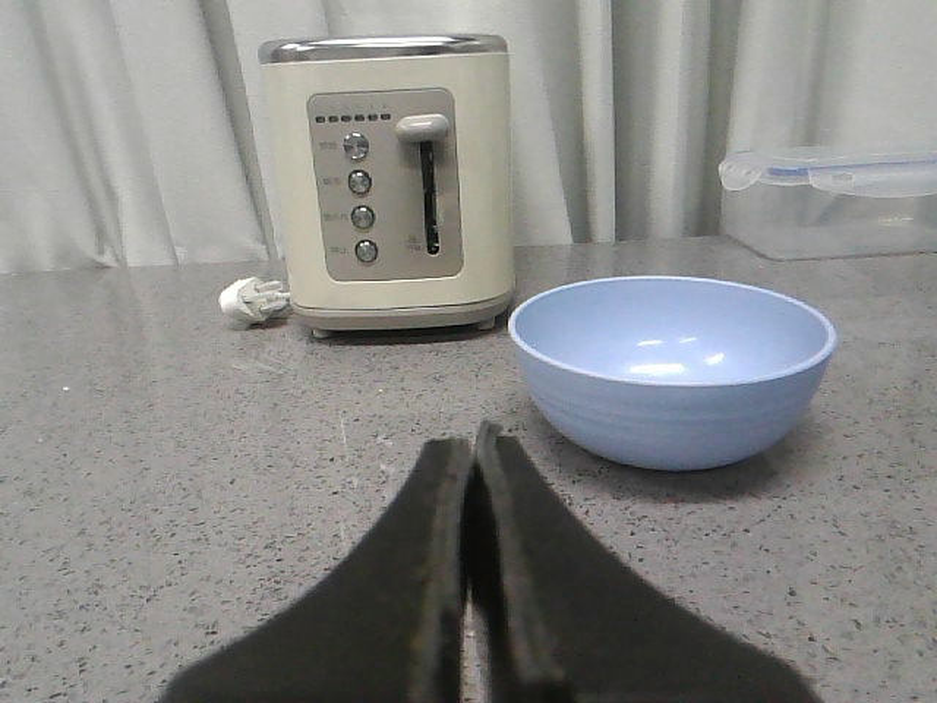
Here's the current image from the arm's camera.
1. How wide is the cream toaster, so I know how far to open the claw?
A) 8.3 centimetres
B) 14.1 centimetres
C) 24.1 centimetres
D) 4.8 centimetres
B
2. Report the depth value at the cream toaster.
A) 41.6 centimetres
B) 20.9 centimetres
A
